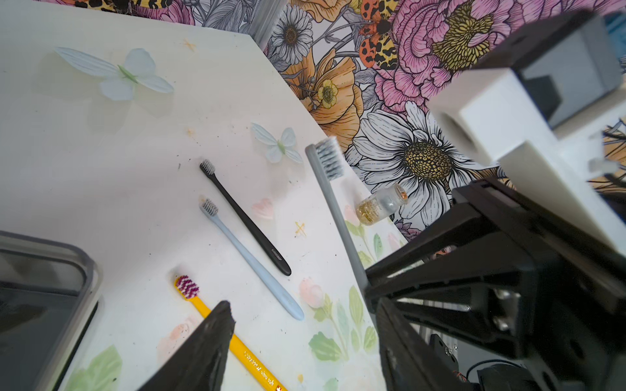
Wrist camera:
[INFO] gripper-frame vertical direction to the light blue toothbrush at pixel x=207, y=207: down
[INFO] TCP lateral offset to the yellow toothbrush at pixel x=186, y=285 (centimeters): left by 11.6
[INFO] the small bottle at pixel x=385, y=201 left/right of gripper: right
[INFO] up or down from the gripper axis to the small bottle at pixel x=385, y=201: down
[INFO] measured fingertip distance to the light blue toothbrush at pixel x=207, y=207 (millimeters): 216
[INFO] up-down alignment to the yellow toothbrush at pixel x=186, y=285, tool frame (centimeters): down by 8.6
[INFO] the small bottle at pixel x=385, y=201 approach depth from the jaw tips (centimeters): 30.5
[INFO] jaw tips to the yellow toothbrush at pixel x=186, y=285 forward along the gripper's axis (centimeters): 8.8
